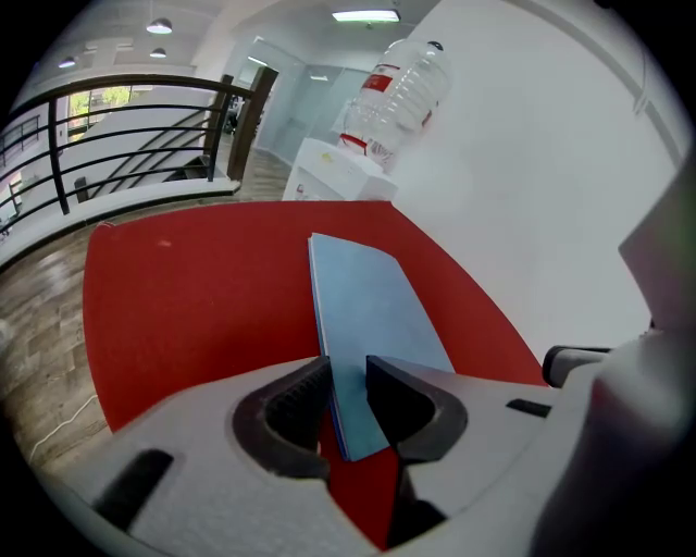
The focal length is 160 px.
| the notebook at (364,293) / the point at (350,163) distance | 412mm |
| range the point at (215,230) to the point at (260,165) | 3198mm |
| the point at (407,257) distance from lens | 330mm |
| depth at the point at (432,176) | 532mm |
| farther-by the point at (260,165) vs the notebook at (364,293) | 2147mm |
| the point at (350,163) range from camera | 407mm |
| dist the point at (432,176) to the point at (258,247) | 664mm |
